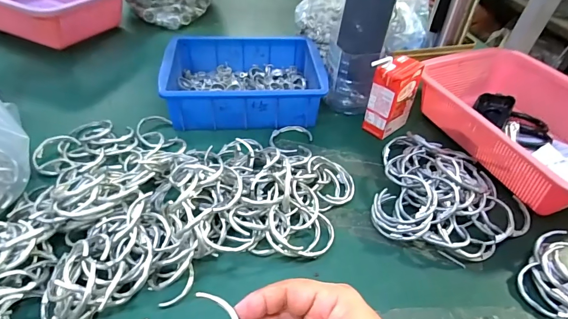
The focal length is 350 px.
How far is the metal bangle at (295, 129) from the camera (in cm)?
53.6
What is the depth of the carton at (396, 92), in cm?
53.4
